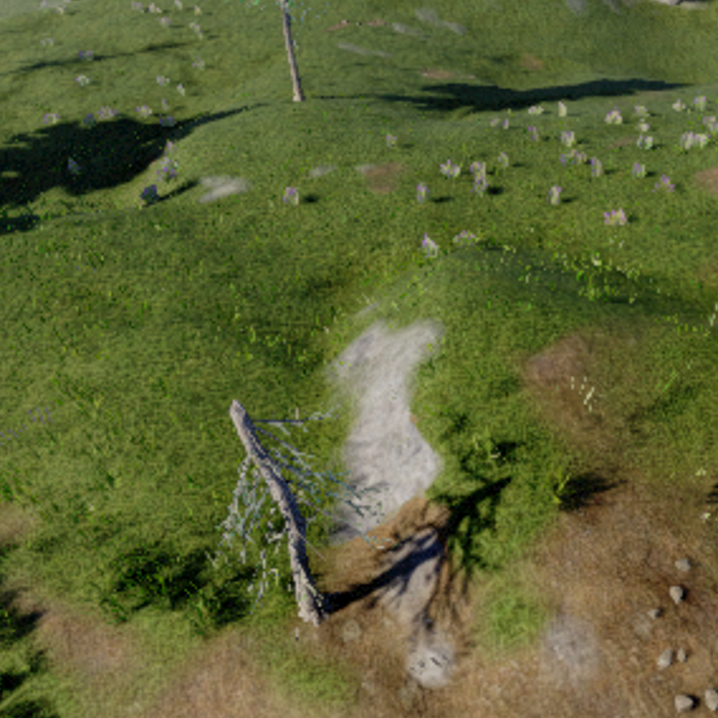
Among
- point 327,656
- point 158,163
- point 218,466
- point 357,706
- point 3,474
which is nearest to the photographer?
point 357,706

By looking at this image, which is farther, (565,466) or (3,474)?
(3,474)

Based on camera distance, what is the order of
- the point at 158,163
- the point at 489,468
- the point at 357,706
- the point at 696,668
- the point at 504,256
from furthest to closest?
the point at 158,163
the point at 504,256
the point at 489,468
the point at 357,706
the point at 696,668

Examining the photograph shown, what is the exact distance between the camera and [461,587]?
12.9 m

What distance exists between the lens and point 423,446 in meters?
15.2

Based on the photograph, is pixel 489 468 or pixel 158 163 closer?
pixel 489 468

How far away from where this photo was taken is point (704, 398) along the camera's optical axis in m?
14.7

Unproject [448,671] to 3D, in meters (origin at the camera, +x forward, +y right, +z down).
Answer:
(12.20, 1.41, 4.81)

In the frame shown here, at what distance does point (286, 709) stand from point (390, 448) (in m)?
5.19

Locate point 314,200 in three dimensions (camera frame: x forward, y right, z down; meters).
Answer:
(27.08, -1.21, -5.04)

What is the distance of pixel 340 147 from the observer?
3041cm

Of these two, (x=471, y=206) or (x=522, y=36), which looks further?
(x=522, y=36)

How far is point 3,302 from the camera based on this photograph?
2311 centimetres

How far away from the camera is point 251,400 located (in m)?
18.9

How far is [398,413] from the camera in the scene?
644 inches

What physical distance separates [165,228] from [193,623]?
13889 millimetres

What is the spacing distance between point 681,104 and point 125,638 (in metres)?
30.0

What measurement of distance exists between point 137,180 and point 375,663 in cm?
2544

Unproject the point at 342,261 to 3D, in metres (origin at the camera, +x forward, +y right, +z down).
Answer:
(24.27, -0.31, -2.80)

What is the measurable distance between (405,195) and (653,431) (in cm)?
1433

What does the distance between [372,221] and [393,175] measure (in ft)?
13.0

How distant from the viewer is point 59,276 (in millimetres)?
23921

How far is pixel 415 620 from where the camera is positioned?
12973 millimetres
